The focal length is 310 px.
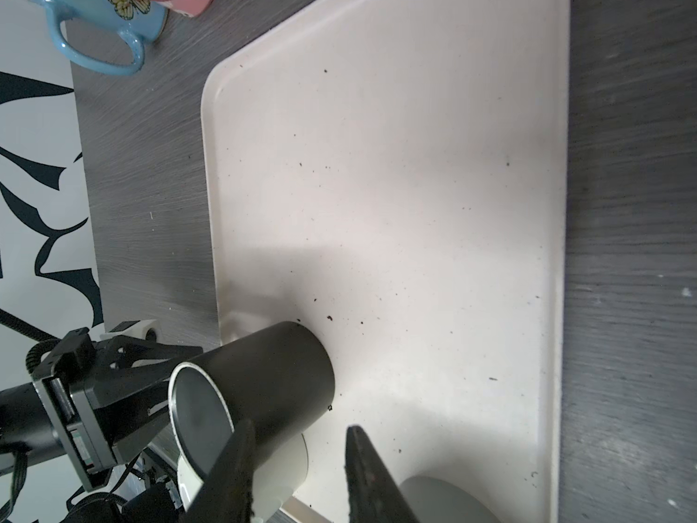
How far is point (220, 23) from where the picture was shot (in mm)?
275

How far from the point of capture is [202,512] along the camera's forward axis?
5.9cm

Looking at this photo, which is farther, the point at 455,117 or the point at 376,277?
the point at 376,277

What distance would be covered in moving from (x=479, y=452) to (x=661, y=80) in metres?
0.185

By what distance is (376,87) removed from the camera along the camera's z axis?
204 mm

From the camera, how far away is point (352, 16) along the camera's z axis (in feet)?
0.677

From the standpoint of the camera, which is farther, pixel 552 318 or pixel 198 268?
pixel 198 268

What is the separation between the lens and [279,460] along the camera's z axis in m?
0.251

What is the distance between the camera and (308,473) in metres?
0.276

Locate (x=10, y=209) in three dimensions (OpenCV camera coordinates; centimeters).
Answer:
(-58.9, -8.6, 45.9)

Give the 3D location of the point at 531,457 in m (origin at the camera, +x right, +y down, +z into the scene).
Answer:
(0.095, 0.097, 0.184)

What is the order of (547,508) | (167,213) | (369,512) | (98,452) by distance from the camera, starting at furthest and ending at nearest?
1. (167,213)
2. (98,452)
3. (547,508)
4. (369,512)

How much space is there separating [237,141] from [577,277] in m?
0.262

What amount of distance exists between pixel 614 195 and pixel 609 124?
0.029 meters

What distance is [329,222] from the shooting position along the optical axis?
0.234m

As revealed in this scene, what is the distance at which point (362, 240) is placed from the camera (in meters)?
0.222

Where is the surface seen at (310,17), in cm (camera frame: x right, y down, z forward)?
(-2.8, -15.9, 21.6)

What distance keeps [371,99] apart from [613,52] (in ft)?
0.367

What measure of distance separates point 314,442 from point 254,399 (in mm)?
108

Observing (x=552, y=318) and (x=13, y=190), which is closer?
(x=552, y=318)

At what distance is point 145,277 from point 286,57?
347 mm

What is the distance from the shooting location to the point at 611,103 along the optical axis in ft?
0.509

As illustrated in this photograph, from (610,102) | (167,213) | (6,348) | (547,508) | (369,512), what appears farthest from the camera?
(6,348)
